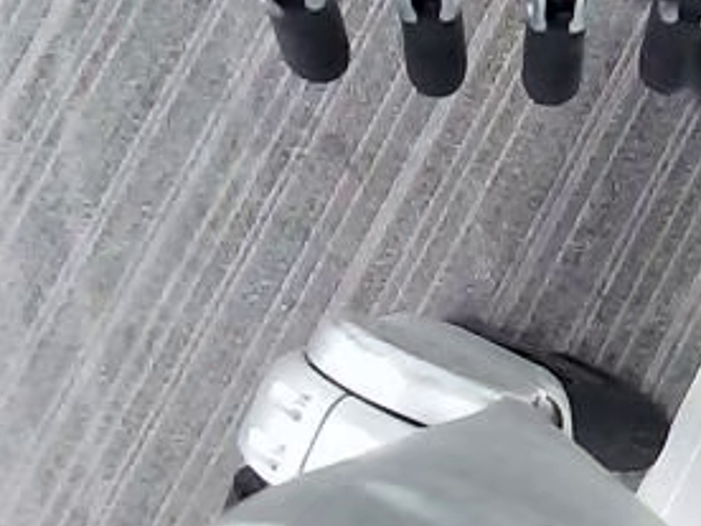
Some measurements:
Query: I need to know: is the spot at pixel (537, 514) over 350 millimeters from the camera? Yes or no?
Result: no
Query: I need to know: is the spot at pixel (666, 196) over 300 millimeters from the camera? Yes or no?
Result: yes
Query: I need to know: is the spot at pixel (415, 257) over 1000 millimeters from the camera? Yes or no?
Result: no
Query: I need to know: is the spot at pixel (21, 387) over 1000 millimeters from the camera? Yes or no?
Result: no
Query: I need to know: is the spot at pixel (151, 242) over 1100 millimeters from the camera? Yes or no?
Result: no
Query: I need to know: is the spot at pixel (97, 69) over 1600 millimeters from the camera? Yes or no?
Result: no
